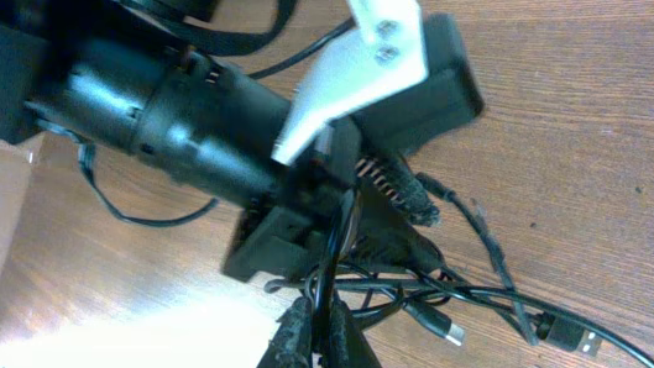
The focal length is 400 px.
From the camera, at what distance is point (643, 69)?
33.0 centimetres

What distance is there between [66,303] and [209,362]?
344 mm

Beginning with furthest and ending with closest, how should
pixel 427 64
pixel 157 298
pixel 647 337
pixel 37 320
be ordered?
pixel 37 320, pixel 157 298, pixel 647 337, pixel 427 64

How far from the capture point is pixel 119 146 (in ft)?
0.52

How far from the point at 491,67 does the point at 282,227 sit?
1.077 ft

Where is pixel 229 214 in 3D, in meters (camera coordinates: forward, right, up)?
(0.529, -0.128, -0.040)

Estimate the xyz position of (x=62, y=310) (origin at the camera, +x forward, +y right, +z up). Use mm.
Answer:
(679, -448, -215)

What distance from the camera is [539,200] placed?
0.35 metres

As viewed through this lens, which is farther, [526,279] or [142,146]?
[526,279]

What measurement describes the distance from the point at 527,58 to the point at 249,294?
0.40m

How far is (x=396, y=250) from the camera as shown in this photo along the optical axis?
0.630 ft

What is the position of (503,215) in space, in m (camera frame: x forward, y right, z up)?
(0.364, 0.160, -0.028)

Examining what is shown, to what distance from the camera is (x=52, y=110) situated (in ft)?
0.48

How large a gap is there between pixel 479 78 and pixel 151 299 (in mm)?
517

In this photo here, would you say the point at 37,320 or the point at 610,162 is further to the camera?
the point at 37,320

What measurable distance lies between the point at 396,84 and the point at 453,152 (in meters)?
0.29

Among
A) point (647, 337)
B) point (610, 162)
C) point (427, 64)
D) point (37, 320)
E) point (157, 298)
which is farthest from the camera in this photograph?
point (37, 320)

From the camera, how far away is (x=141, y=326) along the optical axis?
0.58 m

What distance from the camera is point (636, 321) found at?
306mm

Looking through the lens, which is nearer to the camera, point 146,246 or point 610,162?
point 610,162

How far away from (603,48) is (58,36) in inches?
15.85

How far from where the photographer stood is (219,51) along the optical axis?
167 mm

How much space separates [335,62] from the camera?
14.6cm
